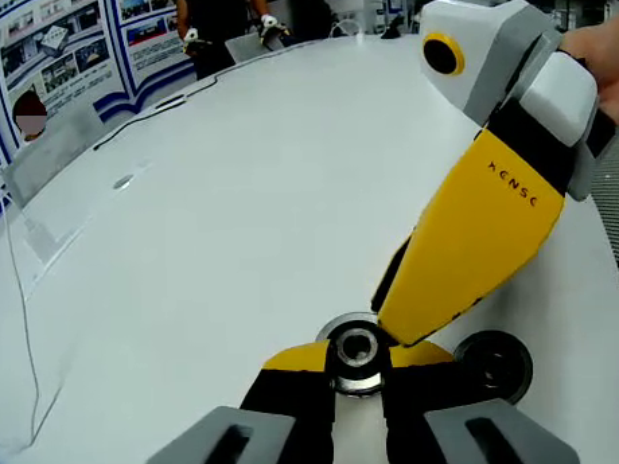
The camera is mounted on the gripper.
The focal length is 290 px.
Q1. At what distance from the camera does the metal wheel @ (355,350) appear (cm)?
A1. ~12.5 centimetres

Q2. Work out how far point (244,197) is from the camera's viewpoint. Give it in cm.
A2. ~27.5 centimetres

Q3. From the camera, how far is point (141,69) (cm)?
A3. ~167.0 centimetres

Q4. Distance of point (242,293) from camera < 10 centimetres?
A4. no

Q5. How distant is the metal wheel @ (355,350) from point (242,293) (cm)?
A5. ~9.3 centimetres

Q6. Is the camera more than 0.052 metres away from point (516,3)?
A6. yes

